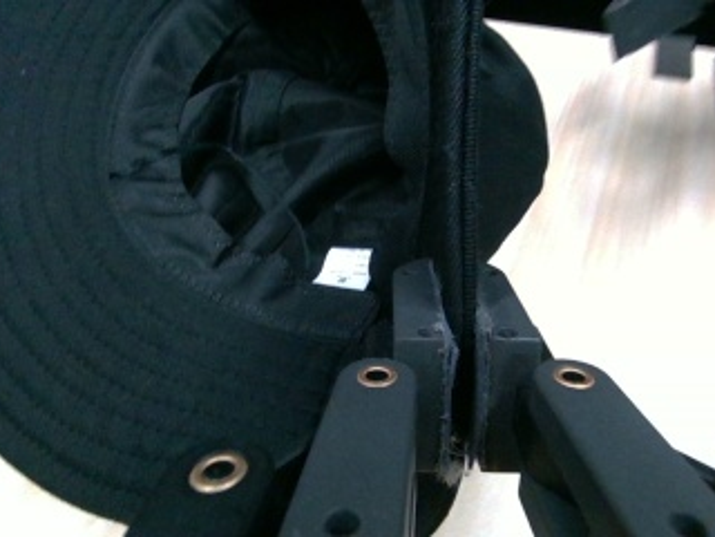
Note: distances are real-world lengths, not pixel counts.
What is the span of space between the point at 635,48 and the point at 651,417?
16.2 centimetres

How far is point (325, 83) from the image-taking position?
24.7cm

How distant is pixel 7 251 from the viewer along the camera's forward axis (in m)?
0.20

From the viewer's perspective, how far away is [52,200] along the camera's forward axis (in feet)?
0.69

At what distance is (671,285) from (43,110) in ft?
0.91

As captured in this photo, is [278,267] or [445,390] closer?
[445,390]

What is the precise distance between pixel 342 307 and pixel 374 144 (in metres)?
0.08

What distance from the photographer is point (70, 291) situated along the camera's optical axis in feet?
0.64

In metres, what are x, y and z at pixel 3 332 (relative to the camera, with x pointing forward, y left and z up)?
(0.187, 0.128, -0.023)

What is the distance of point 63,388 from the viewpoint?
0.18 meters

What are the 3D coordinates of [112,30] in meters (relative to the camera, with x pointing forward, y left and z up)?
(0.241, 0.116, 0.114)

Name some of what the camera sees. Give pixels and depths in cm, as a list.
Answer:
- small white tag (340, 269): 21.0 cm

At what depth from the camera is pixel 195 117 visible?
9.21 inches

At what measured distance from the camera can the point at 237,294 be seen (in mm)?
200

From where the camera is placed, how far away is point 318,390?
0.18 meters

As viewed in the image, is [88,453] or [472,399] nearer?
[472,399]

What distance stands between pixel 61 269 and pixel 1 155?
6.0 centimetres

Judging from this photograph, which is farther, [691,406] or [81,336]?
[81,336]
